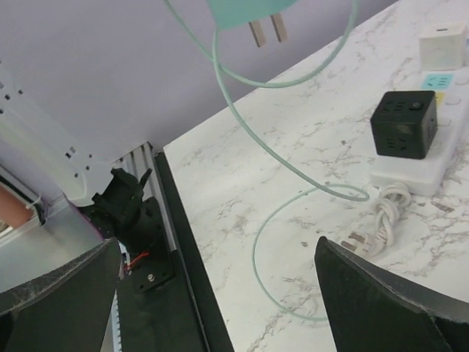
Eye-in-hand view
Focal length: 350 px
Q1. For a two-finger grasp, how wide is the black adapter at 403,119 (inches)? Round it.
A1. 3

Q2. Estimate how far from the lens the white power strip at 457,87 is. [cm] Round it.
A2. 47

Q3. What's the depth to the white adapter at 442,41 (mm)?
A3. 474

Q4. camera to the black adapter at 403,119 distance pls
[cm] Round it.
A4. 40

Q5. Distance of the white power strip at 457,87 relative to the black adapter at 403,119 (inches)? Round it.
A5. 6

